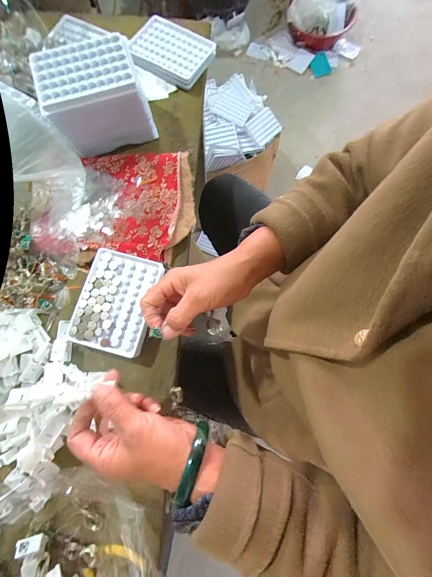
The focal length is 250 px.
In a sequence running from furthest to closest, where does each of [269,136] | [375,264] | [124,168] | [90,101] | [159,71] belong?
[269,136], [159,71], [124,168], [90,101], [375,264]

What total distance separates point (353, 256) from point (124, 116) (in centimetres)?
36.1

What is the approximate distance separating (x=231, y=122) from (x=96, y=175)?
64.8 cm

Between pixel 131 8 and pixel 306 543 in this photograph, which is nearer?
pixel 306 543

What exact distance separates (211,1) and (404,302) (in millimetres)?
1856

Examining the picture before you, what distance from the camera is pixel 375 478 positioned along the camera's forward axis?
15.6cm

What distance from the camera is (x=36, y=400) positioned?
0.298 meters

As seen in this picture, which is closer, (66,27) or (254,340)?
(254,340)

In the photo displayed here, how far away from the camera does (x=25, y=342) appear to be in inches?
13.10

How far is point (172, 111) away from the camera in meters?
0.427

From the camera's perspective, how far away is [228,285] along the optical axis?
0.261 m

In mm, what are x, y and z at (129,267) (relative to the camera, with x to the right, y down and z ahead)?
(-119, -29, 348)

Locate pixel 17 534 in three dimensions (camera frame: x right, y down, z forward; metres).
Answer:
(-0.242, 0.299, 0.307)

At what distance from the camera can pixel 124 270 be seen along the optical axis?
347 mm

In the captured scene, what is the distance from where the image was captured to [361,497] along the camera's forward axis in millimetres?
156

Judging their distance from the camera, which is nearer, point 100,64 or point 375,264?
point 375,264

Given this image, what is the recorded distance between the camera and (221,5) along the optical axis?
131.3cm

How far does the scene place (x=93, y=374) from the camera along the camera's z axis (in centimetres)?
33.0

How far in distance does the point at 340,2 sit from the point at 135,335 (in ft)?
5.961

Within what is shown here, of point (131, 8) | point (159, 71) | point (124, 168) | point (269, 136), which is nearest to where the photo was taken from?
point (124, 168)

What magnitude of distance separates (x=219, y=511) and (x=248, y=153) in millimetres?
951

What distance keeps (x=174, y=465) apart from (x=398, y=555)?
156mm

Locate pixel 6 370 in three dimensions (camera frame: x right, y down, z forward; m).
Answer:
(-0.269, 0.105, 0.322)
